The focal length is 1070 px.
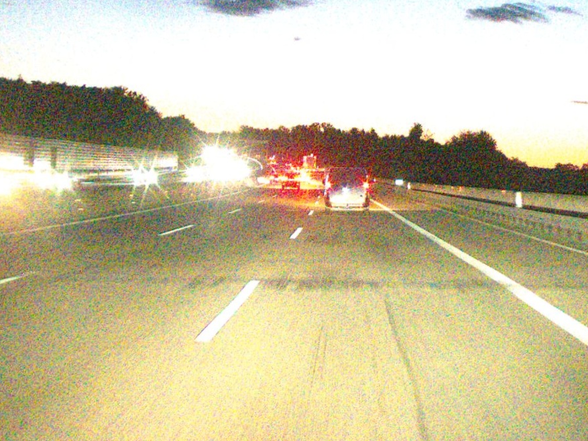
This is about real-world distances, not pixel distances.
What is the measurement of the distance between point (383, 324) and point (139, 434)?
5.38 metres

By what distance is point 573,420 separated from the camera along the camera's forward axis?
275 inches

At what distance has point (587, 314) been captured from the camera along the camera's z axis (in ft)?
42.0

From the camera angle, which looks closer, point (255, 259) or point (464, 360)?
point (464, 360)

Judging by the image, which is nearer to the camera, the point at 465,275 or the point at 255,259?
the point at 465,275

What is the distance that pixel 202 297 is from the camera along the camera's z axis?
14136 mm

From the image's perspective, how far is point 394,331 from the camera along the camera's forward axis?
11166 millimetres

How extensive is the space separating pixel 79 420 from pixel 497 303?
7.81 meters

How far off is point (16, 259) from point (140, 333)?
31.7 ft

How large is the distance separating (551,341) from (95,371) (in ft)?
14.7

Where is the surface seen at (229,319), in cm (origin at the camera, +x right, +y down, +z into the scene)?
(-71, 105, 1198)

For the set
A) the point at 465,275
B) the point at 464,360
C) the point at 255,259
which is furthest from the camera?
the point at 255,259

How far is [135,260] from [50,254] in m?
2.13

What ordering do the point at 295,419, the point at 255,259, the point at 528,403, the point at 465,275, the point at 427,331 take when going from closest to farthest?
the point at 295,419, the point at 528,403, the point at 427,331, the point at 465,275, the point at 255,259

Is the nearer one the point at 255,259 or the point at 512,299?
the point at 512,299

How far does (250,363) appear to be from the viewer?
9.28 metres

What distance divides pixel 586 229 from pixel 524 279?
9127 millimetres

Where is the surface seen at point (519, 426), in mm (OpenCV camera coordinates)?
(1446, 1259, 6824)

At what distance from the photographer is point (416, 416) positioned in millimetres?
7146

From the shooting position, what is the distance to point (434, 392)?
26.1ft

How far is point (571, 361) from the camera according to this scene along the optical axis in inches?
368

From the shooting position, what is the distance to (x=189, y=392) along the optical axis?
7943 mm

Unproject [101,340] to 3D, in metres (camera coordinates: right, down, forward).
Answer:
(-1.82, 1.08, 10.38)
